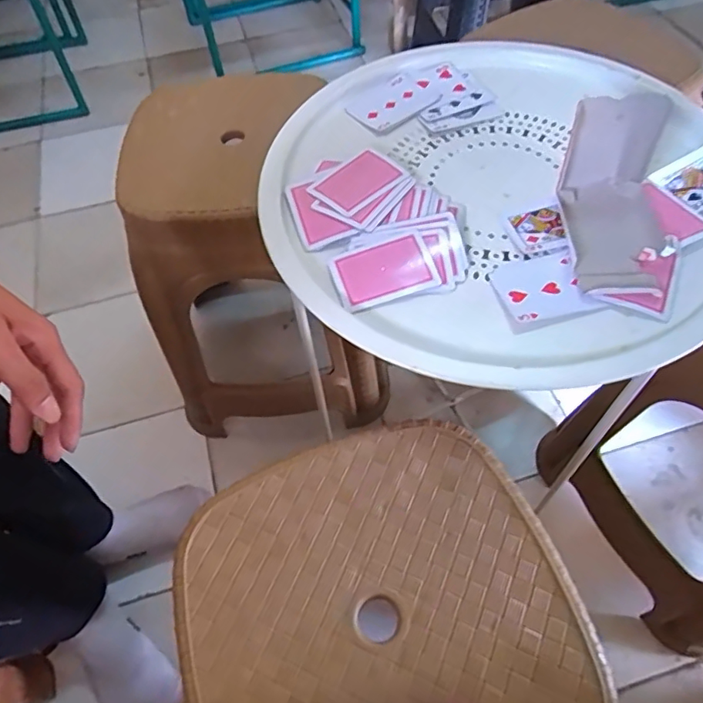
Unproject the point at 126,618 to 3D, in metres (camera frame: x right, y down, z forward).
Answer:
(-0.316, 0.374, 0.772)

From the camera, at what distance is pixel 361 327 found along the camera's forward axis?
433mm

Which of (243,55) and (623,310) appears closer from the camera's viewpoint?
(623,310)

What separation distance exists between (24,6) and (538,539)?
2.009 metres

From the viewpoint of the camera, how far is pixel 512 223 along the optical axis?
0.507m

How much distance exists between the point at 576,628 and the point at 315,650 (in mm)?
176

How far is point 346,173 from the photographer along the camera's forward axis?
21.21 inches

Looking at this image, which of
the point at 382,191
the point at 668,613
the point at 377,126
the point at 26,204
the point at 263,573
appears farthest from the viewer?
the point at 26,204

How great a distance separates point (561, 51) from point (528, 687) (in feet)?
2.060

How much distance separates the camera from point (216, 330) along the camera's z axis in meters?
1.091

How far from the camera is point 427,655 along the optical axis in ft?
1.202

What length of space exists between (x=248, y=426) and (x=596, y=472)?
0.541m

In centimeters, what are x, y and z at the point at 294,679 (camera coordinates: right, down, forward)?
(-3.7, 21.7, 36.4)

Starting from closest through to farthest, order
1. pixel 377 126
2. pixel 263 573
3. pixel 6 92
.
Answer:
1. pixel 263 573
2. pixel 377 126
3. pixel 6 92

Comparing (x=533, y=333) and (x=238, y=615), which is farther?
(x=533, y=333)

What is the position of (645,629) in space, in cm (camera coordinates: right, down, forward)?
(40.5, 38.3, 76.0)

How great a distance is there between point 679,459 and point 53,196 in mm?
1520

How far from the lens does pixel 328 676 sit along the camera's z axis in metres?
0.363

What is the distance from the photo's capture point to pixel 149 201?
61.3 centimetres

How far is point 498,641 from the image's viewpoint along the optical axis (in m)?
0.369

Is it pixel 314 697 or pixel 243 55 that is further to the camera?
pixel 243 55

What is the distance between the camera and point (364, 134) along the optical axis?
1.923 ft

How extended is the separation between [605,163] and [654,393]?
0.255 m
